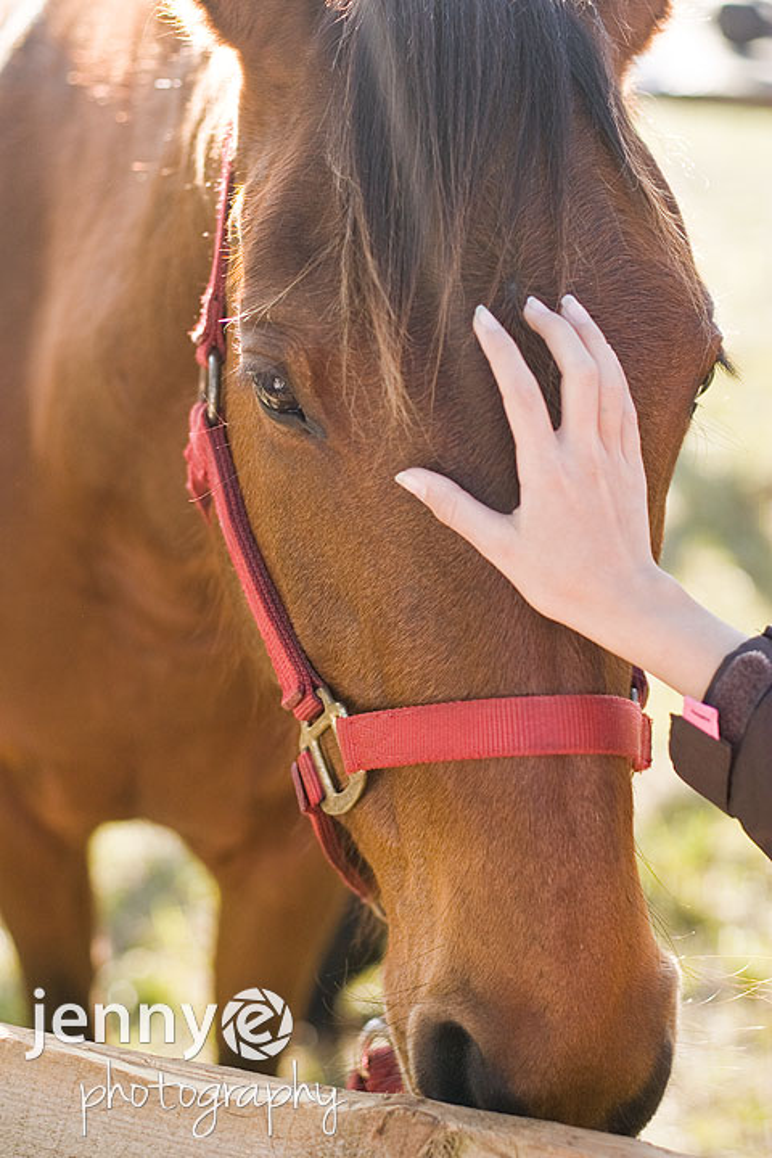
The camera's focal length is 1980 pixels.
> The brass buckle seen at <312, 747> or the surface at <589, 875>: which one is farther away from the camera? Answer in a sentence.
The brass buckle seen at <312, 747> is more distant.
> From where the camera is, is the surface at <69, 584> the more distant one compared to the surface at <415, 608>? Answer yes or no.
yes
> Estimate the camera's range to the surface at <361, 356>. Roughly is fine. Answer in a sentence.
The surface at <361, 356> sits about 42 inches away.
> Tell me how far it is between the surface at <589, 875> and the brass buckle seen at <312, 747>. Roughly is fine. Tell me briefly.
Close to 9 inches.
